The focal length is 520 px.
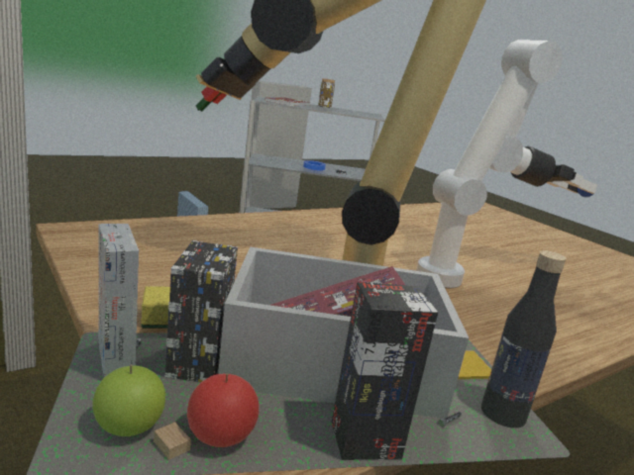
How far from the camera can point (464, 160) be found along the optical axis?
103.7cm

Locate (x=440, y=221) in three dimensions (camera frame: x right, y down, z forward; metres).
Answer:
(0.256, -0.034, 1.074)

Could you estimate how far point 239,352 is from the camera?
25.48 inches

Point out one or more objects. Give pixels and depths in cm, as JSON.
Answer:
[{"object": "box", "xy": [117, 296], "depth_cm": 60.8}, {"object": "block", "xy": [171, 440], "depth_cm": 54.4}]

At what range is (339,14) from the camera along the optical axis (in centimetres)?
78.1

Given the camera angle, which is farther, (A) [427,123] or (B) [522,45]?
(B) [522,45]

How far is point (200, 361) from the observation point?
657 millimetres

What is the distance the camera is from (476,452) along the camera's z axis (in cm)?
61.6

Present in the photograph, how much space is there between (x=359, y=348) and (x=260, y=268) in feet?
1.020

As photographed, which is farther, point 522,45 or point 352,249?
point 522,45

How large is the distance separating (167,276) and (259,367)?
1.210 feet

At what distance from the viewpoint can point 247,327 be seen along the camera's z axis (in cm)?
63.5

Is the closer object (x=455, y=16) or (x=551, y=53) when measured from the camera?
(x=455, y=16)

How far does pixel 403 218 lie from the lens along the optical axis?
1.555 meters

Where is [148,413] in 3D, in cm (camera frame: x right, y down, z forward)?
(-17.7, 18.4, 54.0)

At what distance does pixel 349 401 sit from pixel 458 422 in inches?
7.49

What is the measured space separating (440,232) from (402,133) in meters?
0.326

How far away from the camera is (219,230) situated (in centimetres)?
122.4
